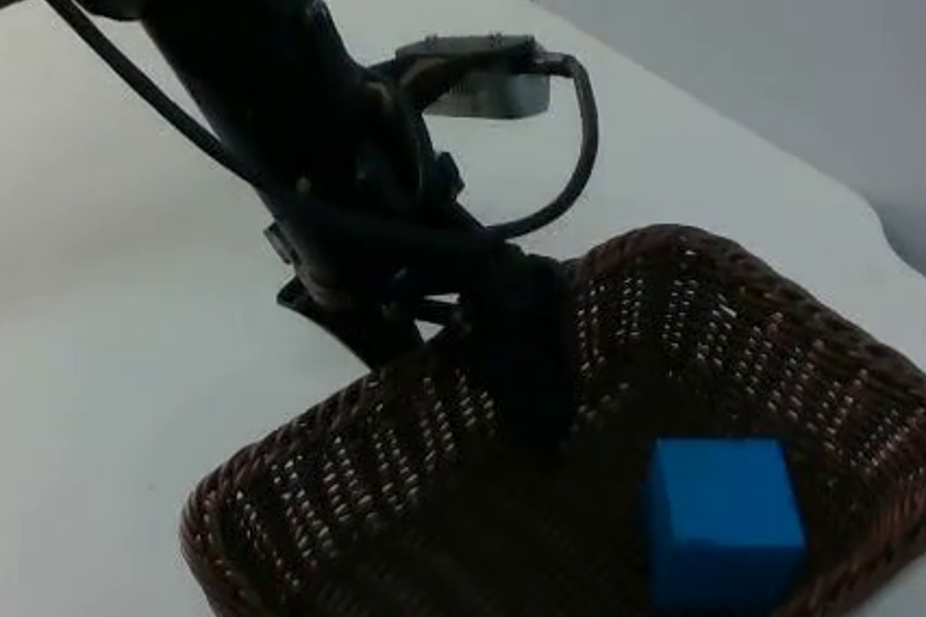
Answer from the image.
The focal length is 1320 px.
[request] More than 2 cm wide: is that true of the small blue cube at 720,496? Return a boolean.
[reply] true
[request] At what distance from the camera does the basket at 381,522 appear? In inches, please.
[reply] 22.4 in
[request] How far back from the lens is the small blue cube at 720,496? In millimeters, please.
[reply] 512 mm
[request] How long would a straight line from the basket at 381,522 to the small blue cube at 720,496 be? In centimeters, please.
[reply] 14.3 cm
